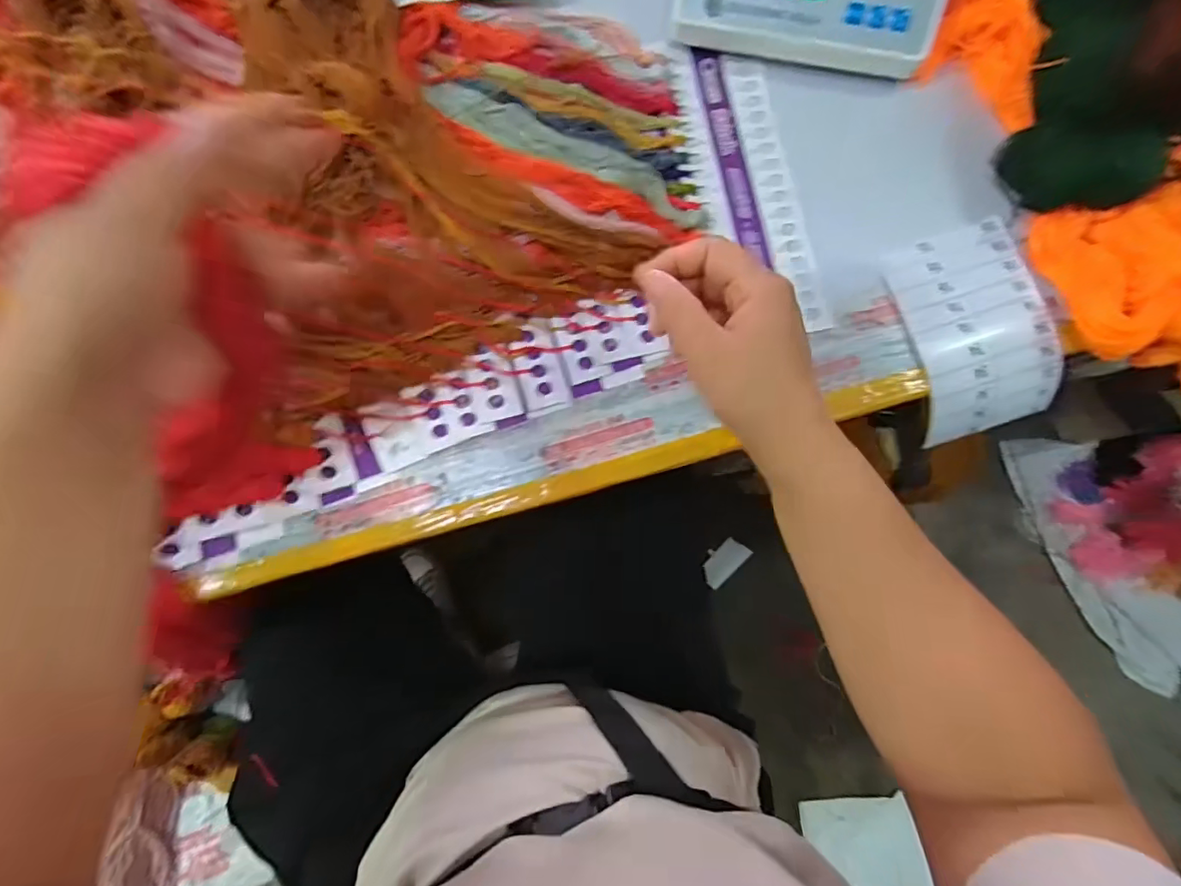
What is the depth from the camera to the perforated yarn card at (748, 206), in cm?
41.3
